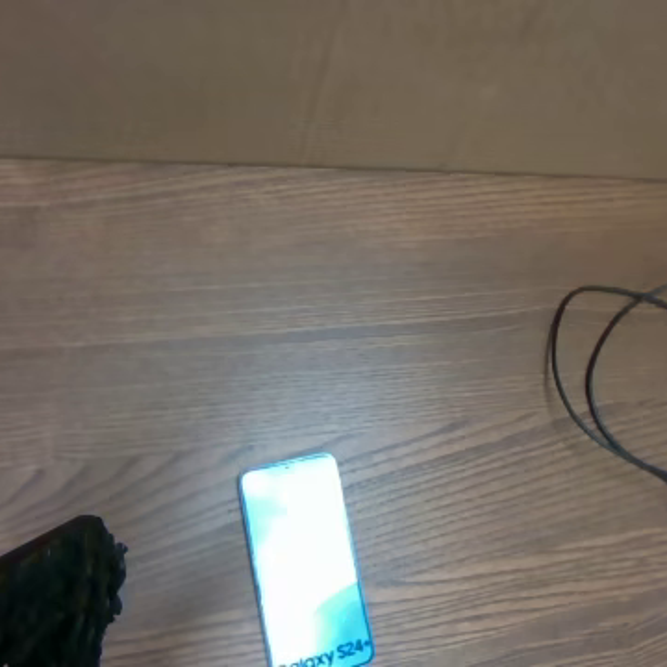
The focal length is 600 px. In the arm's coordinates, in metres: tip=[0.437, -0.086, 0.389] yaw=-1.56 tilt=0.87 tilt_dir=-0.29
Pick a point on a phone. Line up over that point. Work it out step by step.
Phone: at (317, 629)
Where the gripper would land: (229, 556)
Error right in the image: about 0.067 m
Error up in the image: about -0.051 m
Image right, in the arm's axes = (cos(yaw), sin(yaw)) = (cos(-1.56), sin(-1.56)) = (0.011, -1.000)
Image up, in the arm's axes = (-sin(yaw), cos(yaw)) = (1.000, 0.011)
Move = error right * image right + error up * image up = 0.067 * (0.011, -1.000) + (-0.051) * (1.000, 0.011) = (-0.050, -0.068) m
New position = tip + move = (0.437, -0.086) + (-0.050, -0.068) = (0.387, -0.154) m
Length of the move = sqrt((-0.050)^2 + (-0.068)^2) = 0.084 m
Lined up before the move (within 0.02 m)? 0.084 >= 0.02, so no
